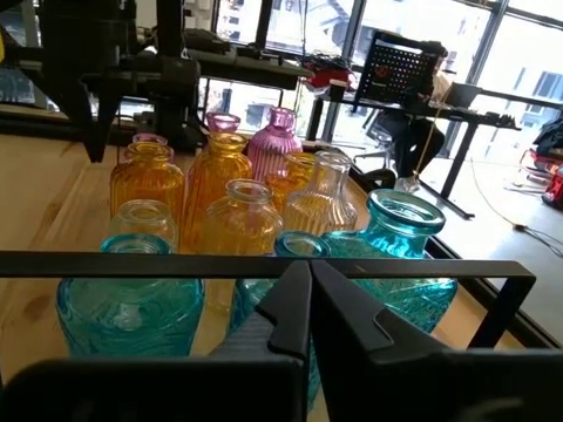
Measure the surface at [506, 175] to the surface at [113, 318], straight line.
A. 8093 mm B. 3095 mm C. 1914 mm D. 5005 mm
D
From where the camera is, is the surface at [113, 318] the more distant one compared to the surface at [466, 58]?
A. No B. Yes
A
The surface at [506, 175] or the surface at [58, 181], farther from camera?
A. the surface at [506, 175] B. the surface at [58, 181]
A
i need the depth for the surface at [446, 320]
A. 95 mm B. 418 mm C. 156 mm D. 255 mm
B
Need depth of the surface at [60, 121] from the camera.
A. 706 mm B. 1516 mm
A
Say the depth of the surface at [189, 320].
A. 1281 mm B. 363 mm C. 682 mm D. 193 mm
D
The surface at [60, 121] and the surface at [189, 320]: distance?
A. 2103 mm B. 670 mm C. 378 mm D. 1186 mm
B
